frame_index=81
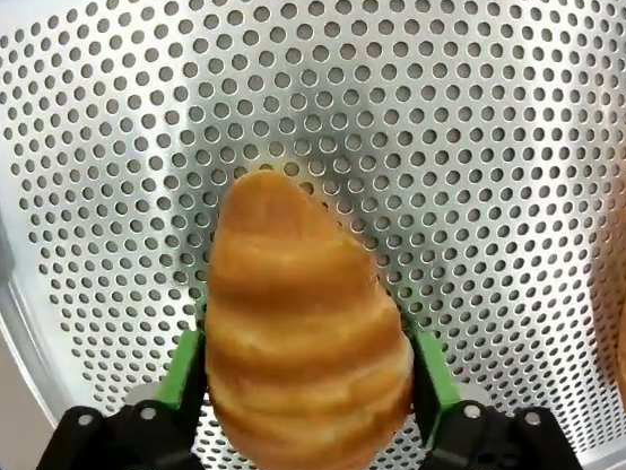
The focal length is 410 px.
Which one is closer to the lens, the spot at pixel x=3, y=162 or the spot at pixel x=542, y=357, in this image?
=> the spot at pixel x=3, y=162
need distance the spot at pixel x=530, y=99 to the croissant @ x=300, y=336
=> 10.6 cm
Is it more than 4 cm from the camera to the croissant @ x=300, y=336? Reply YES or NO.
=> YES
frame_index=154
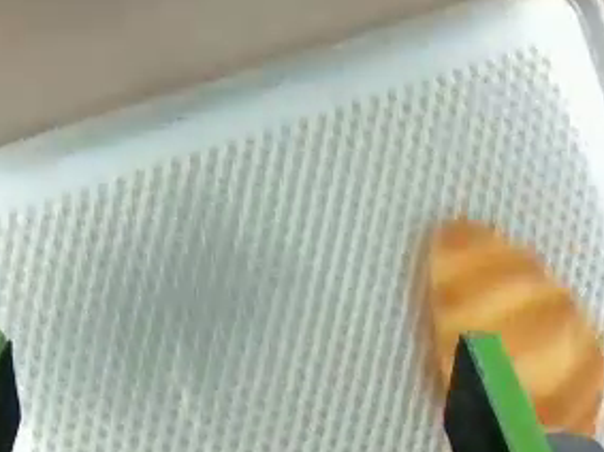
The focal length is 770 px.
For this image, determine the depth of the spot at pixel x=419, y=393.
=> 34.0 cm
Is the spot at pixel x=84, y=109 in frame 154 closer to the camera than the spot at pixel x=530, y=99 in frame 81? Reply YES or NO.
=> NO
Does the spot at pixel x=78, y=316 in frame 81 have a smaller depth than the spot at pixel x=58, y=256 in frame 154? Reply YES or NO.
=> YES
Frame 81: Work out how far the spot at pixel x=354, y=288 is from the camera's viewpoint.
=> 11.1 cm
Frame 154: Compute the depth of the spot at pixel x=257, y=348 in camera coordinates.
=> 32.9 cm
